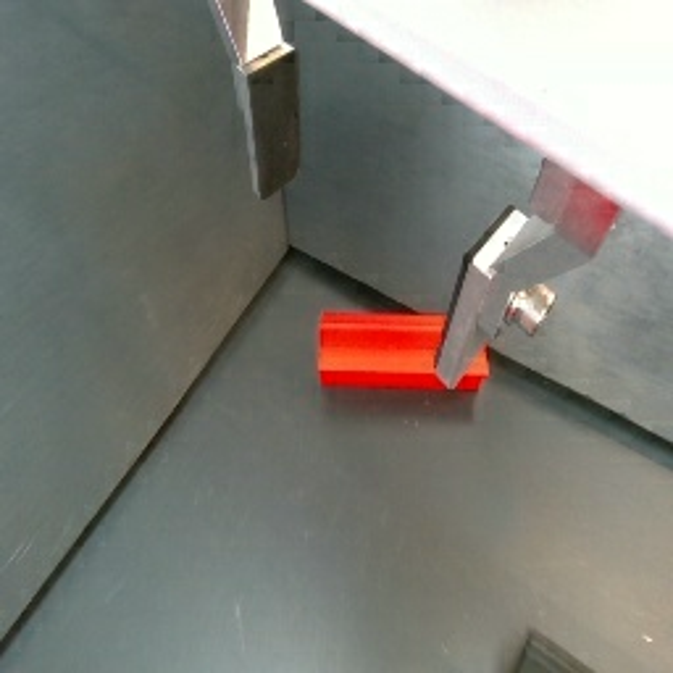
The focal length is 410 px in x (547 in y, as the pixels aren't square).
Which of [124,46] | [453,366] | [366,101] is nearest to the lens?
[453,366]

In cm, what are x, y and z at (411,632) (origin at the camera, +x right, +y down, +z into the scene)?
(4.0, 10.6, 19.7)

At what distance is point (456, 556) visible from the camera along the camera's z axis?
21.3cm

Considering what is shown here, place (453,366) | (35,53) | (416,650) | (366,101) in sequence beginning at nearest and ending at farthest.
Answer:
(453,366) < (416,650) < (35,53) < (366,101)

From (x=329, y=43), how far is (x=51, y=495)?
0.910 ft

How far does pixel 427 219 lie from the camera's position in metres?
0.274

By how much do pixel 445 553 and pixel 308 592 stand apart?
72mm

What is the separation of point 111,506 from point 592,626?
25.4cm

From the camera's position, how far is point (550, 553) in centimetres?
21.1

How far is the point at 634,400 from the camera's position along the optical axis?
233 mm

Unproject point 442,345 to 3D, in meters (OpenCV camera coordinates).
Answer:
(0.036, 0.002, 0.130)

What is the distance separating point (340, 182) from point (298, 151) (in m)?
0.127

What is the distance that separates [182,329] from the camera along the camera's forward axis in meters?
0.260

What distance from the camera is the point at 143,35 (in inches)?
10.08

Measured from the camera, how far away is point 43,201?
218mm

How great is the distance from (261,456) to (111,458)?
0.083 metres

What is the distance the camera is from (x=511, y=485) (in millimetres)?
230

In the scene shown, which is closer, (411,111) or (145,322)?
(145,322)

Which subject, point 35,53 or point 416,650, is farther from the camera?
point 35,53

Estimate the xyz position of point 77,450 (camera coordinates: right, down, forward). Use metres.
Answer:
(-0.135, 0.045, 0.220)

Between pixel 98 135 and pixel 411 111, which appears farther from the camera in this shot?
pixel 411 111

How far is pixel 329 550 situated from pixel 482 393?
0.393 ft

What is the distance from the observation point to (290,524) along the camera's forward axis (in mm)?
224
